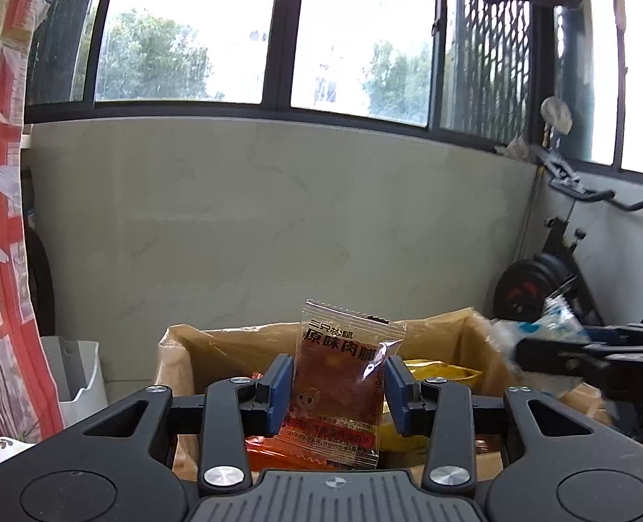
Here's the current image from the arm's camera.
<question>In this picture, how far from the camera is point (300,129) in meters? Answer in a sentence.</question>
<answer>It's roughly 1.33 meters from the lens.</answer>
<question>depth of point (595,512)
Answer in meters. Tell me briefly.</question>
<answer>Close to 0.04 meters.</answer>
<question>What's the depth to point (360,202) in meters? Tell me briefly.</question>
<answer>1.48 meters from the camera.</answer>
